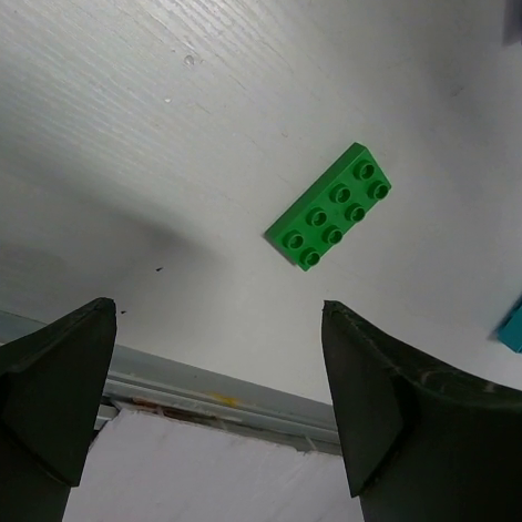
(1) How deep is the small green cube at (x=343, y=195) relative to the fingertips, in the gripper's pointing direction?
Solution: About 8.0 cm.
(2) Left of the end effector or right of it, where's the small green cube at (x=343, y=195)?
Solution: It's right for the small green cube at (x=343, y=195).
